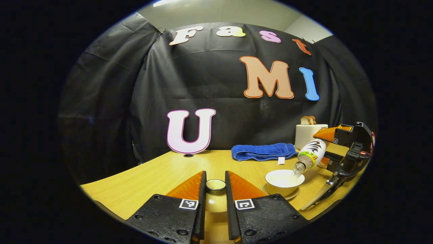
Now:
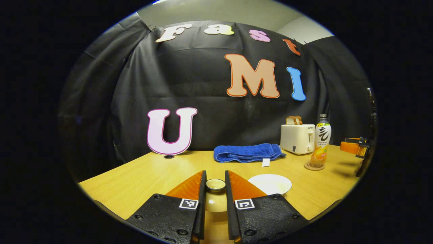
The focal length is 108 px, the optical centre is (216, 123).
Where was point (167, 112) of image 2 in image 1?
[186, 112]
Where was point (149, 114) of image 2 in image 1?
[168, 114]
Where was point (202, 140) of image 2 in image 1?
[221, 140]
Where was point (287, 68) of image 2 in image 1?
[300, 69]
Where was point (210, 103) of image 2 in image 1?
[228, 104]
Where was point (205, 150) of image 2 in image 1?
[223, 149]
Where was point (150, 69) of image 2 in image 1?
[167, 72]
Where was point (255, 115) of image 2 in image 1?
[271, 115]
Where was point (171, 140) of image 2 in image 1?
[190, 140]
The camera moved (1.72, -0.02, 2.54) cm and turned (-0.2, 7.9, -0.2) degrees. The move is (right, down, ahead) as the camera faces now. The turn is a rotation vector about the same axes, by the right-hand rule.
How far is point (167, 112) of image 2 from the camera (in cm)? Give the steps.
Same point in image 1: (186, 112)
Lens distortion: small
With the camera's turn undone = (186, 112) rotated by (0.2, -7.9, 0.2) degrees = (169, 111)
Parallax in x = 169 - 167 = 2 px, too small to triangulate
Depth: about 55.1 cm
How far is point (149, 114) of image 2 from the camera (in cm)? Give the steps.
Same point in image 1: (168, 114)
Lens distortion: too large to triangulate
Depth: about 51.7 cm
